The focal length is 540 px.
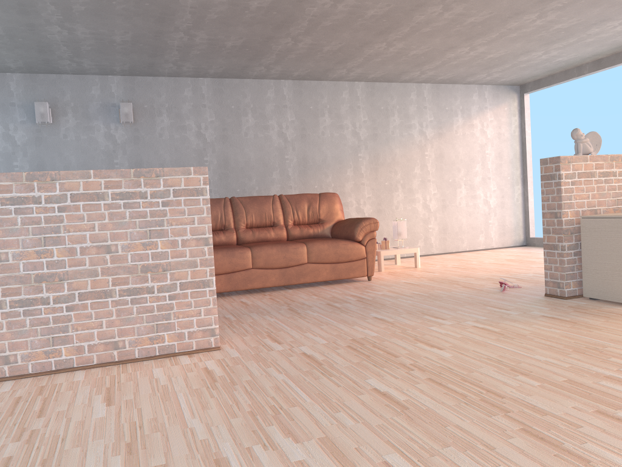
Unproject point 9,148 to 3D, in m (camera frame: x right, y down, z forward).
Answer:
(-3.33, -0.94, 5.95)

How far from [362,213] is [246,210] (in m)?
2.12

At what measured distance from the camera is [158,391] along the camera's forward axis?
244 centimetres

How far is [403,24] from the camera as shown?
16.8 ft

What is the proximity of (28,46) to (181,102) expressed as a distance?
1.85 m

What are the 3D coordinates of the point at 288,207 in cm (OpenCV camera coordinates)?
(-25, -29, 600)

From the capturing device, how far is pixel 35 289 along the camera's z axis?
9.14ft

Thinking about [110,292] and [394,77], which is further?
[394,77]

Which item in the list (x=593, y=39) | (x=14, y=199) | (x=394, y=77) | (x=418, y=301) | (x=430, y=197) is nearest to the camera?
(x=14, y=199)

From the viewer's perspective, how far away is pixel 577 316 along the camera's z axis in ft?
11.2

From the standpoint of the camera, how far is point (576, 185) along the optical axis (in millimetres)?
3992

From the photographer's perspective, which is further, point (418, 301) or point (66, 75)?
point (66, 75)

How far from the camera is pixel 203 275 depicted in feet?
10.1

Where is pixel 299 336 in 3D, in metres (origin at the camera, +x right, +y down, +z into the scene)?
(-0.07, 0.64, 3.33)

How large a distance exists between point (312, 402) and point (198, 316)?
3.68 feet

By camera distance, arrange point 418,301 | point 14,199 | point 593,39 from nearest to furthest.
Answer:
point 14,199 < point 418,301 < point 593,39

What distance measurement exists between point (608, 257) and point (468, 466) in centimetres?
273

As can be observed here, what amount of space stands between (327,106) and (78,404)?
5.59 metres

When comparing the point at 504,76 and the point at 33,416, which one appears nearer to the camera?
the point at 33,416

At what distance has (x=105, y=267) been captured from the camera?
9.51 ft

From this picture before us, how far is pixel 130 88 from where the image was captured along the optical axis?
6.37m

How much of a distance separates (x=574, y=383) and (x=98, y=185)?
2478 millimetres

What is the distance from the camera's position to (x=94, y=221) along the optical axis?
9.43ft
